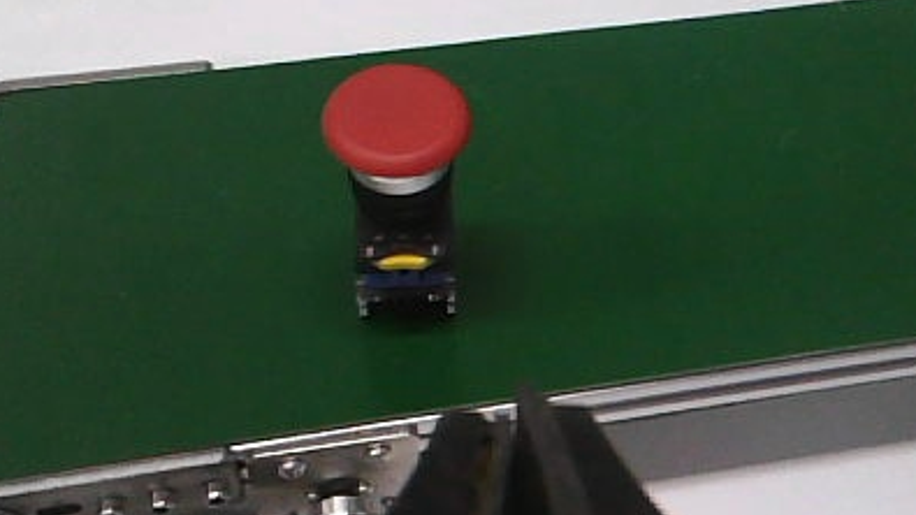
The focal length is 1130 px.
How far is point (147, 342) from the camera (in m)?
0.337
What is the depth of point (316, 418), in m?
0.324
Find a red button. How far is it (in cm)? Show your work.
Pixel: (395, 121)
Opposite edges: (323, 120), (469, 120)
Span in pixels = 469 − 323 = 146 px
True span ≈ 3.7 cm
Distance = focal length × true span / span in pixels = 1130 × 3.7 / 146 = 28.6 cm
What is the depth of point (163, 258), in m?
0.356
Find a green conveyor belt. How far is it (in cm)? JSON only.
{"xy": [699, 193], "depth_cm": 37.9}
